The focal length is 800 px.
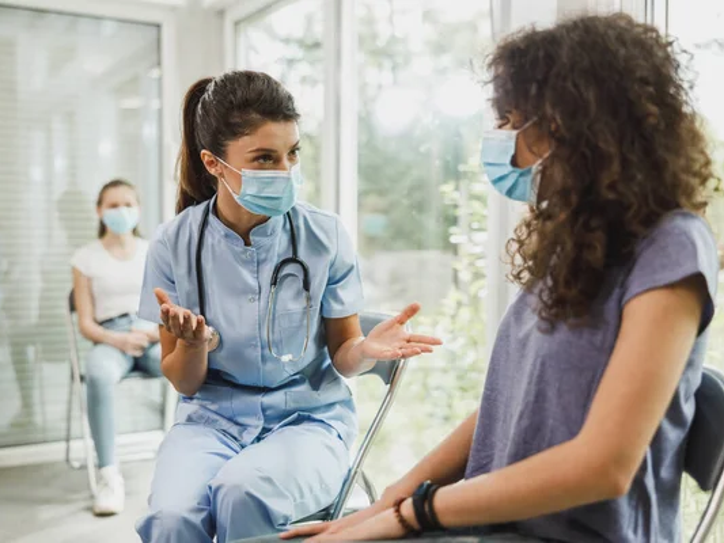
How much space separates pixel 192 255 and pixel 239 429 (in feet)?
1.25

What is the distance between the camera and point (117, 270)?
3.46m

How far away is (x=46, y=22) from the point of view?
12.4ft

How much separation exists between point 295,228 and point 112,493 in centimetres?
180

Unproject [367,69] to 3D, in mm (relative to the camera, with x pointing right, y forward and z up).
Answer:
(21, 3055, 766)

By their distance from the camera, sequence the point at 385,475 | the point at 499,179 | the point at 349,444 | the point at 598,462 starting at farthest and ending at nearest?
1. the point at 385,475
2. the point at 349,444
3. the point at 499,179
4. the point at 598,462

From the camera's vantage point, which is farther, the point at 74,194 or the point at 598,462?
the point at 74,194

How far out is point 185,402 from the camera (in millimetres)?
1704

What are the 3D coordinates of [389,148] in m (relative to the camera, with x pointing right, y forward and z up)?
(0.10, 2.95, 0.45)

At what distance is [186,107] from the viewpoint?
1862mm

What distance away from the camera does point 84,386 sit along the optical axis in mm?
3470

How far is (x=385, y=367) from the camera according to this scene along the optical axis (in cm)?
179

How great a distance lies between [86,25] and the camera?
387cm

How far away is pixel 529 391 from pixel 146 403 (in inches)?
130

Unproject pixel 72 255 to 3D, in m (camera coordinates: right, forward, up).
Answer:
(-1.38, 3.82, 0.07)

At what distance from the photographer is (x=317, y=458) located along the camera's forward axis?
1541mm

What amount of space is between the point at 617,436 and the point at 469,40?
187 cm

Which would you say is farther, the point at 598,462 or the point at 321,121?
the point at 321,121

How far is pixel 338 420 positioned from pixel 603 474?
83 cm

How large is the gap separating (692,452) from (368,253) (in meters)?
2.07

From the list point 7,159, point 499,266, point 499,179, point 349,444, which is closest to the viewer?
point 499,179

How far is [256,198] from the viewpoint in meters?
1.70

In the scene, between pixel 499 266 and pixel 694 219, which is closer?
pixel 694 219
